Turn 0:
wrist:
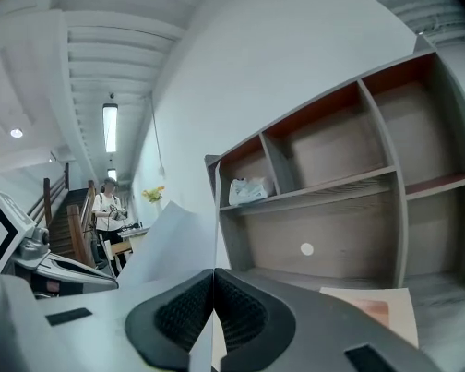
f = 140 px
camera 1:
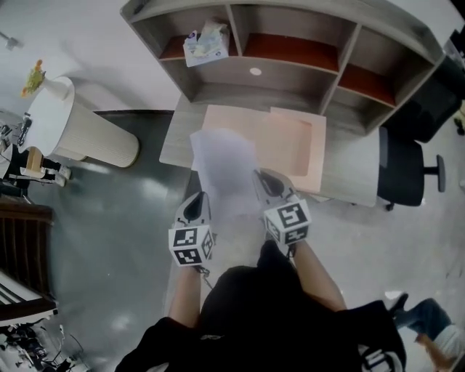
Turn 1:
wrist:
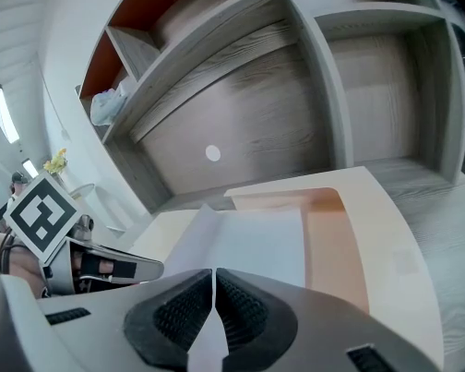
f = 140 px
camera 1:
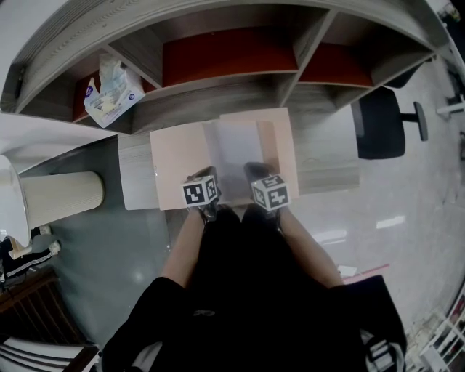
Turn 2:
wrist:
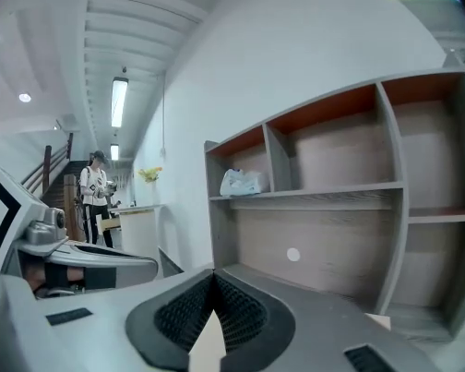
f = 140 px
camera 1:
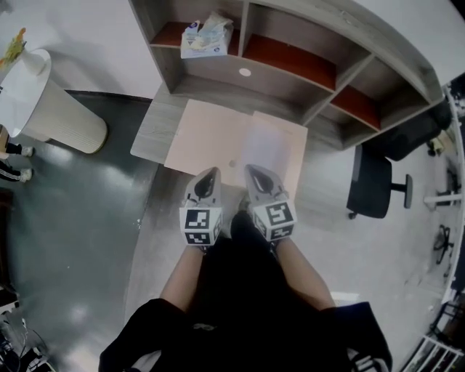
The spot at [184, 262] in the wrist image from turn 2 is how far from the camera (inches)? 44.0 inches
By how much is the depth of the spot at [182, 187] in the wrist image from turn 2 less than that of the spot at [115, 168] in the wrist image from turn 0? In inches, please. 84.2 inches
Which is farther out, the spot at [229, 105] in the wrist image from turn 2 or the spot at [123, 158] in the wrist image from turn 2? the spot at [123, 158] in the wrist image from turn 2
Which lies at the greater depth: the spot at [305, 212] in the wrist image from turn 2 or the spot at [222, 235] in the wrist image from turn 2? the spot at [222, 235] in the wrist image from turn 2
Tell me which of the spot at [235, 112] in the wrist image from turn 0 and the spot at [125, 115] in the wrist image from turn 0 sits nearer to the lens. the spot at [235, 112] in the wrist image from turn 0
